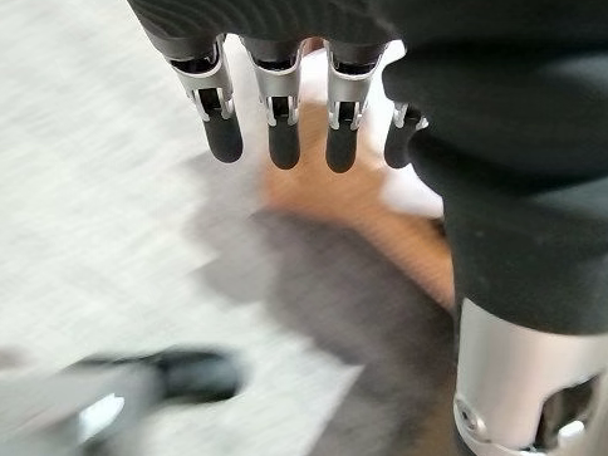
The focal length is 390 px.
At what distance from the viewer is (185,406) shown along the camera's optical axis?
46.1cm

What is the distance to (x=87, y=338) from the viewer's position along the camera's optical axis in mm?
442

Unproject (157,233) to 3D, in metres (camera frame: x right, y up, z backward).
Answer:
(-0.180, -0.007, -0.484)

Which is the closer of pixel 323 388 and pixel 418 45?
pixel 418 45

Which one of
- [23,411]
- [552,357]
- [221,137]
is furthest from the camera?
[23,411]

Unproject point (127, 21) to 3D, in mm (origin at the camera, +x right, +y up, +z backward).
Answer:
(-227, 264, -520)

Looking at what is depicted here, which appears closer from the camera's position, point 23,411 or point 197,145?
point 23,411

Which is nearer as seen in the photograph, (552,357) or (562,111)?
(562,111)

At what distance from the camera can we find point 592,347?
7.3 cm

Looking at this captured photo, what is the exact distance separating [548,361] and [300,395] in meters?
0.468

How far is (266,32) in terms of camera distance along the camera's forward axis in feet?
0.302

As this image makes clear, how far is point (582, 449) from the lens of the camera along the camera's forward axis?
31.2 centimetres

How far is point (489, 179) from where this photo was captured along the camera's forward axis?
6.4 cm

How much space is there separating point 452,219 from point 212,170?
1.549 feet

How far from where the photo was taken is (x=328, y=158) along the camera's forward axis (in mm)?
202

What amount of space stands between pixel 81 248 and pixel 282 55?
0.409 metres

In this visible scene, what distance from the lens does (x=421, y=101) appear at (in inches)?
2.66

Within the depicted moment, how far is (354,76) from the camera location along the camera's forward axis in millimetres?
153

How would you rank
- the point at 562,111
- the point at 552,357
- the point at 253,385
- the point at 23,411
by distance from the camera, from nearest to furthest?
1. the point at 562,111
2. the point at 552,357
3. the point at 23,411
4. the point at 253,385

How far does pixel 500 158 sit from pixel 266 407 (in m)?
0.494

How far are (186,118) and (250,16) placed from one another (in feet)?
1.529

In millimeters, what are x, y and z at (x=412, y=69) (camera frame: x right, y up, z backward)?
(18, 26, -65)

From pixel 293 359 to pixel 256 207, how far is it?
207mm
